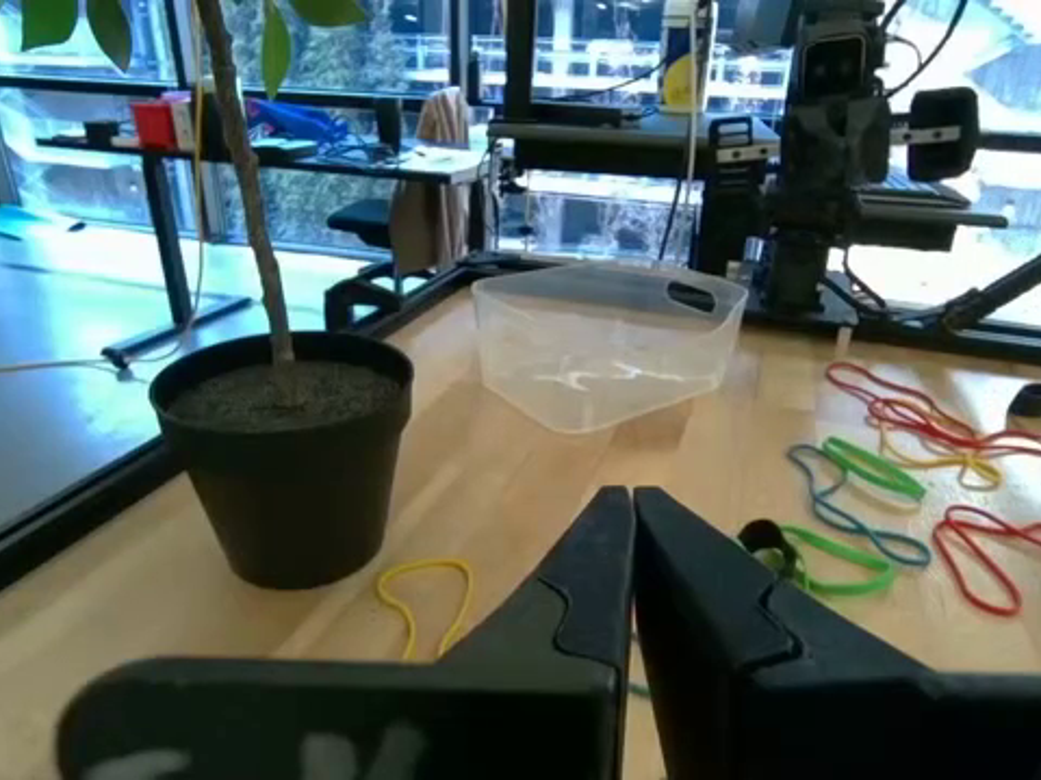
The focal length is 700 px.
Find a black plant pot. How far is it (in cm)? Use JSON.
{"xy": [293, 486], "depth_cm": 30.5}
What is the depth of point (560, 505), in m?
0.421
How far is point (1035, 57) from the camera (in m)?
2.554
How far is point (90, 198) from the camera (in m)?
4.088
